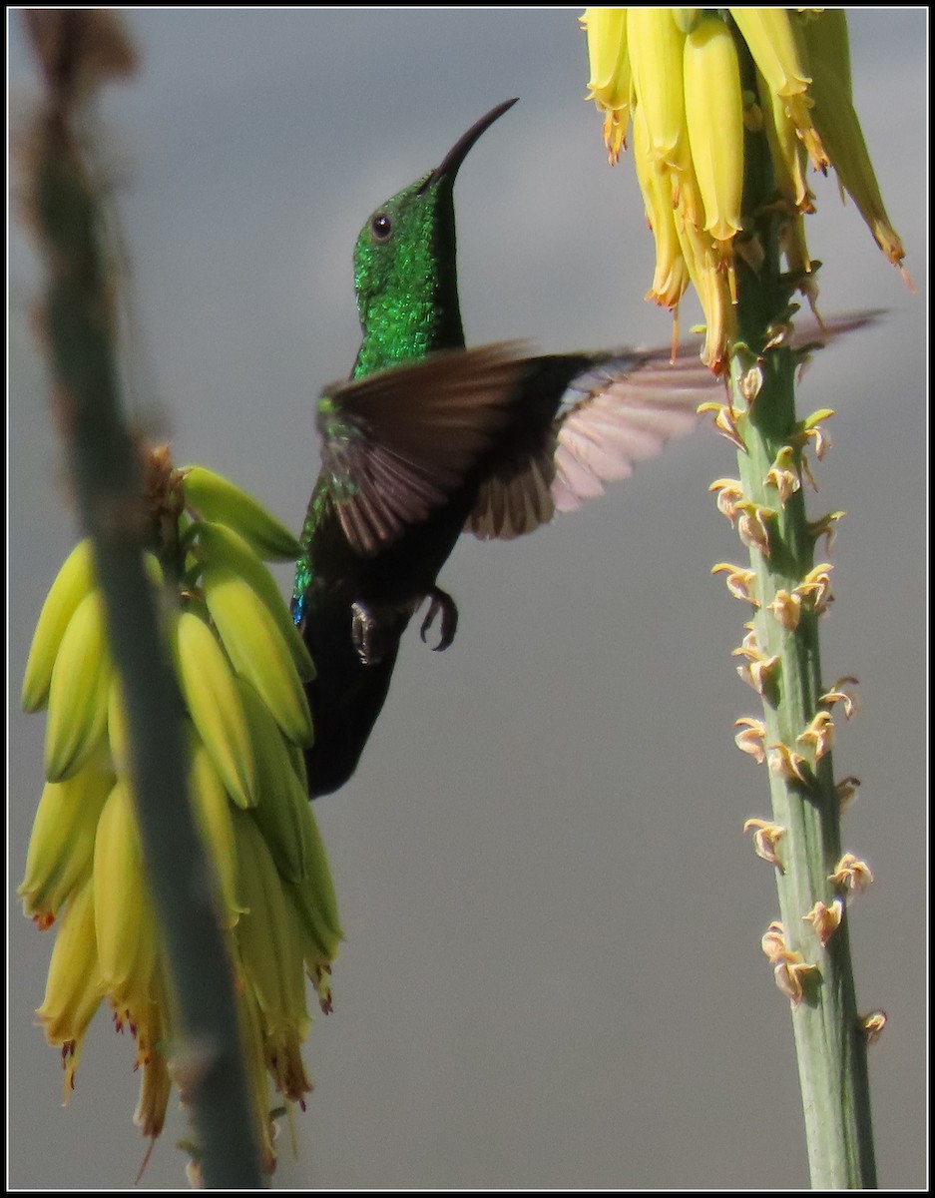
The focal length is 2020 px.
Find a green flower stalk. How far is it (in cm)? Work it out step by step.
Position in the image: (749, 277)
Edge pixels: (716, 17), (842, 1182)
Size in pixels = √((842 − 716)² + (1182 − 17)²) = 1172 px
Real size ≈ 15.5 cm
Distance from the camera = focal length × real size / size in pixels = 2020 × 15.5 / 1172 = 26.7 cm
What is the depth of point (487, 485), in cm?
39.4
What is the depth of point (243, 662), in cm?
24.7
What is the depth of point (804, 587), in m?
0.263
